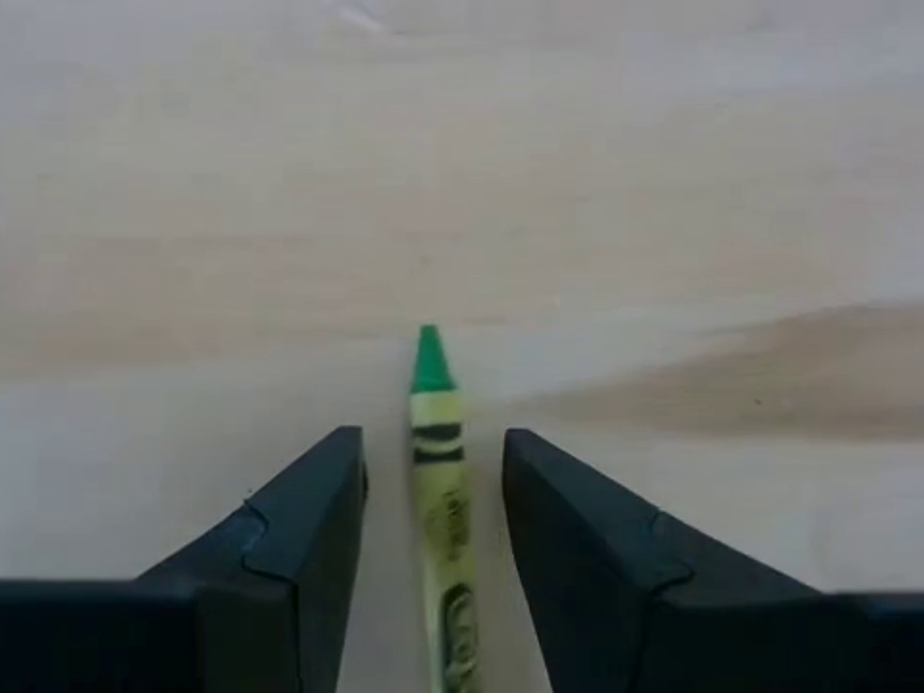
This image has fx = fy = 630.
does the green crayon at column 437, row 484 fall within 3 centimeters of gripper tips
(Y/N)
Y
